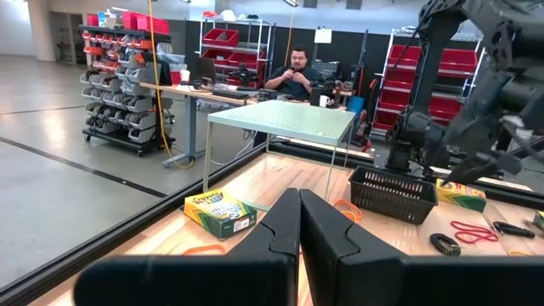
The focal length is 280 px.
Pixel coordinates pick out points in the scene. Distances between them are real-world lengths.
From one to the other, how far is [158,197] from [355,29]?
3747 millimetres

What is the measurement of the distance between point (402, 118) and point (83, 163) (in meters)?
2.79

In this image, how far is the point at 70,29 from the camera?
16.819ft

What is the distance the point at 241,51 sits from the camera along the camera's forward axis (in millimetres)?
4806

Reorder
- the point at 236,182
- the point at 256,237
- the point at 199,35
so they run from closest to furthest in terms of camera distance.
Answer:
the point at 256,237 → the point at 236,182 → the point at 199,35

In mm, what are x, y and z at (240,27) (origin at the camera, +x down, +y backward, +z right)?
(-2245, -4813, -585)

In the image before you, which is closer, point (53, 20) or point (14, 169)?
point (14, 169)

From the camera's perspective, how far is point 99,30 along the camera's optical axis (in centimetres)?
269.7

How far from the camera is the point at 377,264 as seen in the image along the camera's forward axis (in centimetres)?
4.2

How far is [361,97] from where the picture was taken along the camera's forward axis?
13.144 feet

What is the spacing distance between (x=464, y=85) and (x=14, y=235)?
4453mm

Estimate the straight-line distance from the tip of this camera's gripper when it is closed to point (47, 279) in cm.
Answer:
32.2

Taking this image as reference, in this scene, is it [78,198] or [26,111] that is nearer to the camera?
[78,198]

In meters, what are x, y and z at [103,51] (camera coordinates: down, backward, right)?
(-1.105, -2.893, -1.815)

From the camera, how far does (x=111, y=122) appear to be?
9.679ft

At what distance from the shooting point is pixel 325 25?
14.161 feet

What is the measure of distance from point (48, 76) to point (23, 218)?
4723 millimetres

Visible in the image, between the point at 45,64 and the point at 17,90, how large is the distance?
1318 mm

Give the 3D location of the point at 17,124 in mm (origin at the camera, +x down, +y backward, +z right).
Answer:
(-377, -3311, -3121)

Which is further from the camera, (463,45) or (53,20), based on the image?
(53,20)

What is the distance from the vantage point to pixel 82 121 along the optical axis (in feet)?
12.40

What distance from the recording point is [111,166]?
2562mm

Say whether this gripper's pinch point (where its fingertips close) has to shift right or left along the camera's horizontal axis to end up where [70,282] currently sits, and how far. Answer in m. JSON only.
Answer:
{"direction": "left", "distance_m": 0.231}

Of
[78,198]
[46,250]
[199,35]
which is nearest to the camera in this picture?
[46,250]

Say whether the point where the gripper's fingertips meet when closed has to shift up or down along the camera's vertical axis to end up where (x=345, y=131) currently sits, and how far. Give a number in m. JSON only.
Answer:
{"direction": "up", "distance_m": 0.062}

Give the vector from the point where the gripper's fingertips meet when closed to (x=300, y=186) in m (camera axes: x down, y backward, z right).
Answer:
(0.049, -0.496, 0.047)

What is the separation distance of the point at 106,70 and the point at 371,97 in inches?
127.95
